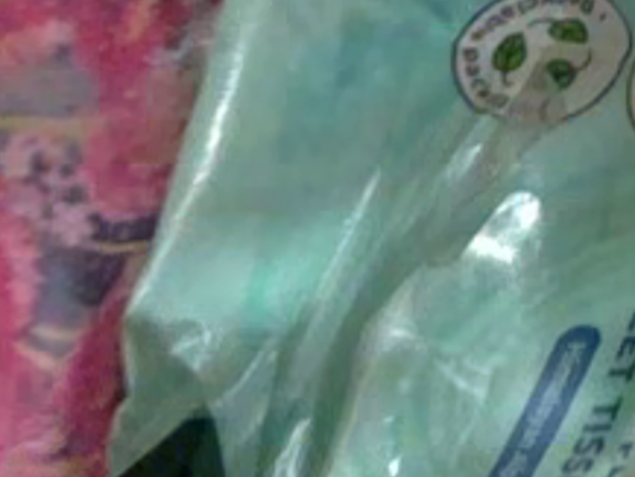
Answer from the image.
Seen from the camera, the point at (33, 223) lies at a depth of 8.8 cm.
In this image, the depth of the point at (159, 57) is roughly 8.1 cm.
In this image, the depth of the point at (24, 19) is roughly 8.2 cm.
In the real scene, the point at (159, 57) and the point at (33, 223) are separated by 1.9 cm, point to point.
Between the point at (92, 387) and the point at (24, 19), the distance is 3.5 cm.
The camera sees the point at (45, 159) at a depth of 8.5 cm.
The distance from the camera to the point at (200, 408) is 9.2 cm.
